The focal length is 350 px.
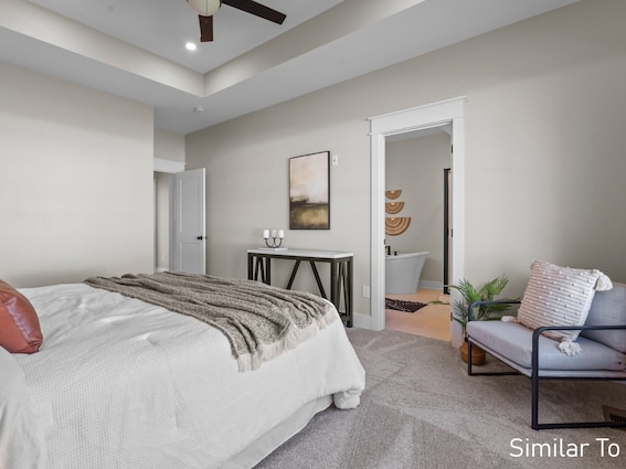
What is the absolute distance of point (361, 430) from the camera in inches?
70.1

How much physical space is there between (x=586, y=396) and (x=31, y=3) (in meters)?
5.00

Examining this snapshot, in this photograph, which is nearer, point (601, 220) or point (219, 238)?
point (601, 220)

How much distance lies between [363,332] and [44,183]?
3623mm

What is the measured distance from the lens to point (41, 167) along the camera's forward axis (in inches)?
139

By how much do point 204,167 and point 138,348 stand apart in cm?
454

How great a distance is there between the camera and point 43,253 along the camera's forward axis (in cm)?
353

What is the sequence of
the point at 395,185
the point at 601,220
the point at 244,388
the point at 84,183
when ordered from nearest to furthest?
the point at 244,388
the point at 601,220
the point at 84,183
the point at 395,185

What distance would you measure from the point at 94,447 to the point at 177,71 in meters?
3.88

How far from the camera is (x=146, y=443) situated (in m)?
1.12

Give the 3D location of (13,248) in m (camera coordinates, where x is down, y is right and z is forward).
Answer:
(0.14, -2.92, 3.35)

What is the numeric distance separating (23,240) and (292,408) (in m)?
3.40

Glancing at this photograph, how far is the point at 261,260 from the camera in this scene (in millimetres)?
4268

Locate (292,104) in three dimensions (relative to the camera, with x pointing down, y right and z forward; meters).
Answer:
(-1.60, -0.26, 4.26)

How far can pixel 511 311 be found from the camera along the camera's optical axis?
111 inches

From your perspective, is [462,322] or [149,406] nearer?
[149,406]

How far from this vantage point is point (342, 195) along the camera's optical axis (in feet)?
12.6

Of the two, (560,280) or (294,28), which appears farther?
(294,28)

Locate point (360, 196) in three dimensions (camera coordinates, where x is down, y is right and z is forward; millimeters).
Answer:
(-399, 501, 3695)

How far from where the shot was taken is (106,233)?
13.2 feet

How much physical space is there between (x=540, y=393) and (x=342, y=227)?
88.5 inches

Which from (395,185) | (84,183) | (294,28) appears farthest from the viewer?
(395,185)

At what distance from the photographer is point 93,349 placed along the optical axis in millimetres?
1180
